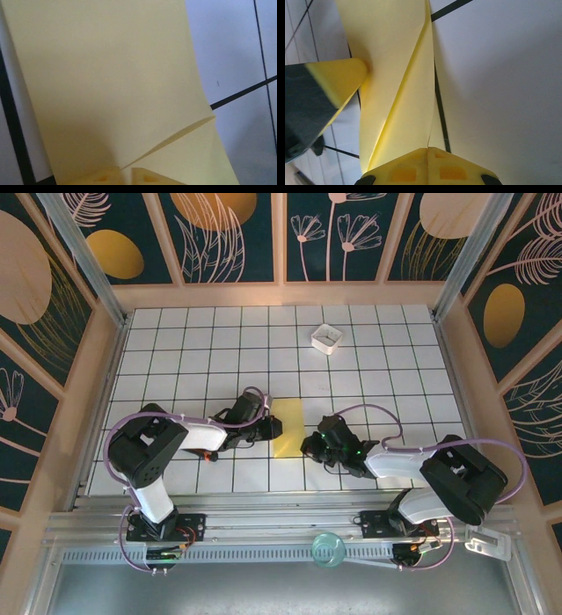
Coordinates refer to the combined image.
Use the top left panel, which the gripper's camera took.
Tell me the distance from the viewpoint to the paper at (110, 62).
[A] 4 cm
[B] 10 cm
[B] 10 cm
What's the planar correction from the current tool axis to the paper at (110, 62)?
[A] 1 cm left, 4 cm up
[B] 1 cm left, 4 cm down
[A] 1 cm left, 4 cm up
